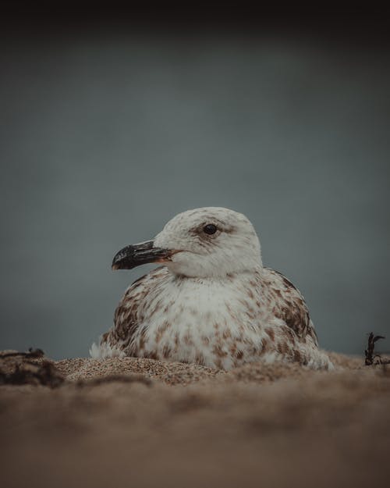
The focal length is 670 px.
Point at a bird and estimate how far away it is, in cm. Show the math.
Pixel: (209, 298)
Endpoints: (113, 268), (312, 322)
Size in the image = √((312 − 113)² + (322 − 268)²) = 206 px
Real size ≈ 18.0 cm
Distance = focal length × real size ÷ size in the image = 670 × 18.0 ÷ 206 = 58.5 cm
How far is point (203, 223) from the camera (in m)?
0.589
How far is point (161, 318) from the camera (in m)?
0.567
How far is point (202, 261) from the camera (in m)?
0.588
